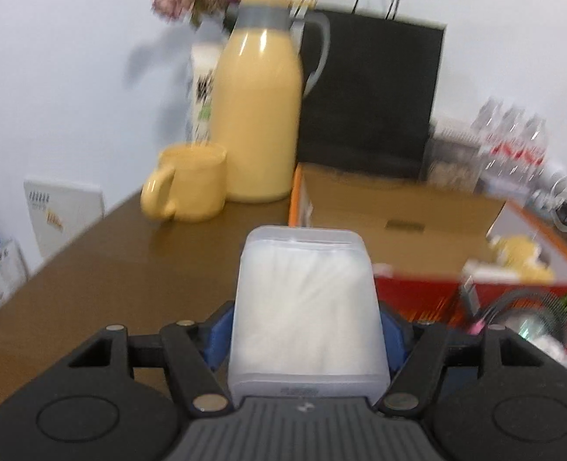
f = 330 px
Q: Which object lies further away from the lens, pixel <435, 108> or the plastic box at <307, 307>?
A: Pixel <435, 108>
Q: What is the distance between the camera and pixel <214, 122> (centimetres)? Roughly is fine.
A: 46 centimetres
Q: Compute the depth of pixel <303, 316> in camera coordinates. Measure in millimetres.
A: 111 millimetres
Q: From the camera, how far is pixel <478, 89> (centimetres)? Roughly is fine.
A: 57 centimetres
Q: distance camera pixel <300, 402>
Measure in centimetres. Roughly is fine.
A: 6 centimetres
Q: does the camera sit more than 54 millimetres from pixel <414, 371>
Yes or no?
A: Yes
